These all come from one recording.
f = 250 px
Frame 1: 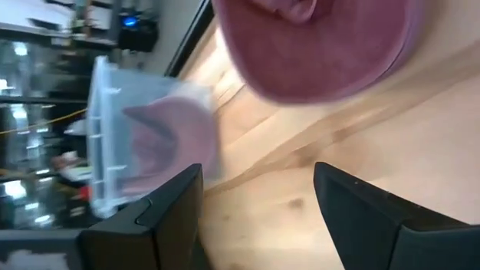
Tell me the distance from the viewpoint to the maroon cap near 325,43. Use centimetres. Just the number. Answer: 21.0
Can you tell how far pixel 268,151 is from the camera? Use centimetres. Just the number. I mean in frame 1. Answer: 28.1
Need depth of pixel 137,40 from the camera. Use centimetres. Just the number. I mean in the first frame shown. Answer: 331.8
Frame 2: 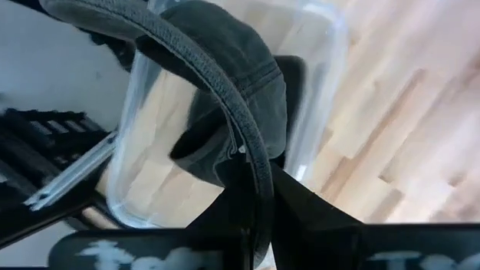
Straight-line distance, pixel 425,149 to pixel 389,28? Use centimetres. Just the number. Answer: 17.3
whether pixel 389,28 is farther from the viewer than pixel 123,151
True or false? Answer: False
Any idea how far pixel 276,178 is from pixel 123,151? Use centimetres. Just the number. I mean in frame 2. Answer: 39.2
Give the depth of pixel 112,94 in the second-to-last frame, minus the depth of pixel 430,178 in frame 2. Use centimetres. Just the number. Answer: -6.7
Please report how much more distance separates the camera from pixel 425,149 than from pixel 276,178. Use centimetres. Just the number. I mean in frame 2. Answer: 25.6
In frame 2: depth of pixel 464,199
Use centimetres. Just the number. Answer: 34.0
